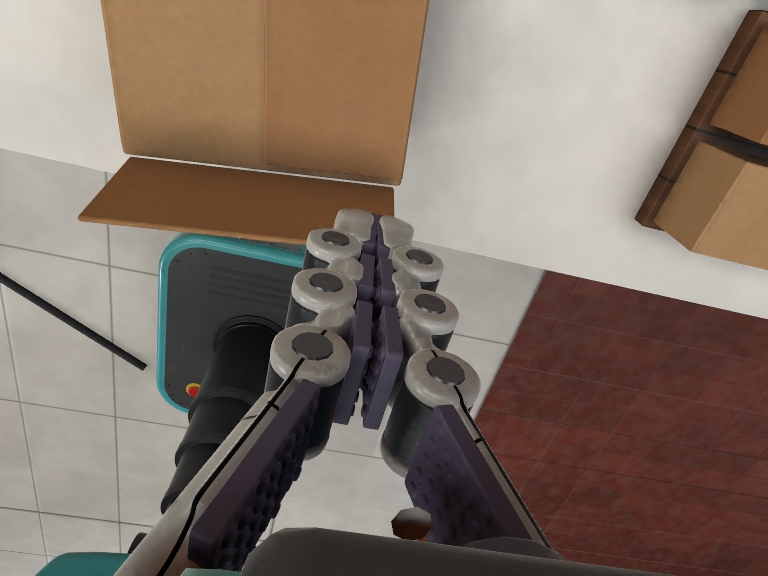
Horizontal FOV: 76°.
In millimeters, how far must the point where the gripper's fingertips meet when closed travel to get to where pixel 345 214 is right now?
18

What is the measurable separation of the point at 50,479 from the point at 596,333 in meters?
2.005

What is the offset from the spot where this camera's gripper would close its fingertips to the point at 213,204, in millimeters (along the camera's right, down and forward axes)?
(-105, -47, 166)

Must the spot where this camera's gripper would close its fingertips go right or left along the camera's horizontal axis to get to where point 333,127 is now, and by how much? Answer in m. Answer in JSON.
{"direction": "left", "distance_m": 0.030}

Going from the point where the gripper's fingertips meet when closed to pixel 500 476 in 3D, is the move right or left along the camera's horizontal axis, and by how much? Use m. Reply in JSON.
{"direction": "right", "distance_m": 0.023}

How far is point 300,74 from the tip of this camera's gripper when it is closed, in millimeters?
221

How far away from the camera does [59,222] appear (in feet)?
4.262

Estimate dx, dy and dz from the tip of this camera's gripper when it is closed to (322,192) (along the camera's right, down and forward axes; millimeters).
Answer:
(-38, -61, 194)

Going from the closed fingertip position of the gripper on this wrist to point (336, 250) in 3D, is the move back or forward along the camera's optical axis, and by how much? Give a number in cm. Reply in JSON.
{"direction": "back", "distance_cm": 2.2}

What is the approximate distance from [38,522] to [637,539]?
245.8 centimetres

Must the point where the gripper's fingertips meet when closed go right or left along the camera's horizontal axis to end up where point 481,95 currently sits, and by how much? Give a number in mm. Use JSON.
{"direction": "right", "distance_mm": 95}

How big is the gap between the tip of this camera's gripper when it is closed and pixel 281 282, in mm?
1007

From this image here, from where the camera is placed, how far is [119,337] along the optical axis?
4.905 ft

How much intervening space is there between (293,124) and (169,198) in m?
0.096

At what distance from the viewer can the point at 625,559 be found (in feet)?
7.051

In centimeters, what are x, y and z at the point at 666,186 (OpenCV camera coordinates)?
(27.8, -10.0, 48.2)

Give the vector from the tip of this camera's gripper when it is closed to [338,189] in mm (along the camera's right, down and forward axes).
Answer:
(-28, -64, 200)

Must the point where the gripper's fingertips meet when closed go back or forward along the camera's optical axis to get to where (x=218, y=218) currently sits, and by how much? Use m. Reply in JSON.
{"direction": "forward", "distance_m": 0.155}

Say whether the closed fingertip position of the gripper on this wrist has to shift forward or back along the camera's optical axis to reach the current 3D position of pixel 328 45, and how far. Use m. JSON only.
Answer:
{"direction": "forward", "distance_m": 0.161}

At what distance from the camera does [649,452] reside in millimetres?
1795
